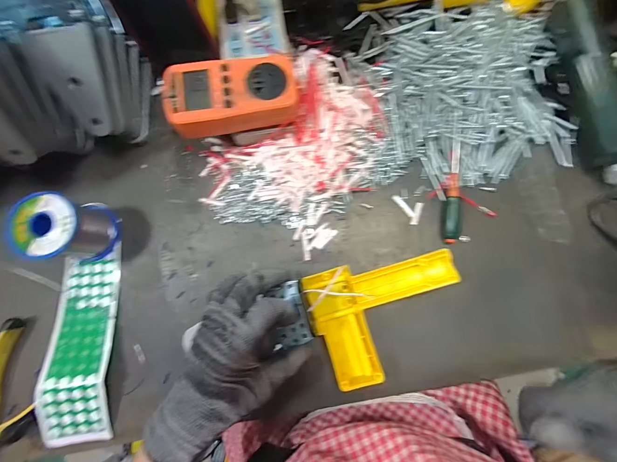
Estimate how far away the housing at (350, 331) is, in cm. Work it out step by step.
Edges: (310, 322), (461, 280)
True size ≈ 16.1 cm
Apparent size = √((461 − 310)² + (322 − 280)²) = 157 px
Focal length ≈ 280 px
Distance = focal length × true size / apparent size = 280 × 16.1 / 157 = 28.7 cm
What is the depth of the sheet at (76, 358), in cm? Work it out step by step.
Edges: (77, 259), (67, 446)
True size ≈ 19.8 cm
Apparent size = √((77 − 67)² + (446 − 259)²) = 187 px
Distance = focal length × true size / apparent size = 280 × 19.8 / 187 = 29.6 cm
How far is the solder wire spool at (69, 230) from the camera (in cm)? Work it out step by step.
Edges: (5, 224), (120, 227)
True size ≈ 12.2 cm
Apparent size = √((120 − 5)² + (227 − 224)²) = 115 px
Distance = focal length × true size / apparent size = 280 × 12.2 / 115 = 29.7 cm
